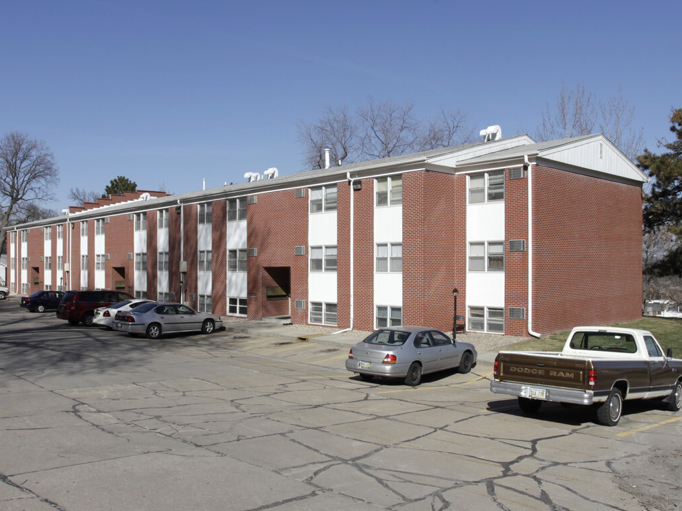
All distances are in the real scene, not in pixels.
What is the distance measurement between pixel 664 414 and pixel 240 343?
1505 centimetres

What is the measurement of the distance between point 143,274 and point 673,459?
121ft

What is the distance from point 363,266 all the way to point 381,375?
428 inches

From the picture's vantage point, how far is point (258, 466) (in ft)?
25.4

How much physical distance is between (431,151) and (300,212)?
667 cm

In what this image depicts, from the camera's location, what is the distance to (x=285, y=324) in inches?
1137

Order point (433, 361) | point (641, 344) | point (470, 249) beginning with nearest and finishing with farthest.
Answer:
point (641, 344), point (433, 361), point (470, 249)

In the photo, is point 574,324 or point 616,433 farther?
point 574,324

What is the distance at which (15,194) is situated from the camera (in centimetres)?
7193

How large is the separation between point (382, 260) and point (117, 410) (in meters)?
15.0

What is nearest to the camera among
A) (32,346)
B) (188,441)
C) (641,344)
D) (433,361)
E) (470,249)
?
(188,441)

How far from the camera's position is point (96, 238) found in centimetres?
4622

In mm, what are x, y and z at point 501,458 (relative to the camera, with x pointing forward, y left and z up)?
(8496, -2263, -2859)

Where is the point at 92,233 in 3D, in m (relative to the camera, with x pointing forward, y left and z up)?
(46.72, 19.32, 1.74)

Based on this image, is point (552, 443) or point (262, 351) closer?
point (552, 443)

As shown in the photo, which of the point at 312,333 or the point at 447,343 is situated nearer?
the point at 447,343

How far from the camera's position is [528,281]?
72.9 ft

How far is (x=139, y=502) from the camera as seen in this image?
6.29 m

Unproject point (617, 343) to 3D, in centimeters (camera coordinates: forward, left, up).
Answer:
(1229, -561, -178)

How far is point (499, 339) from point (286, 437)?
47.3 feet

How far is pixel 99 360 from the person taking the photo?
17.7 meters

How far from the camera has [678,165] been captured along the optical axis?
1127 inches

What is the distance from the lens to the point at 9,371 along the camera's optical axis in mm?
15429
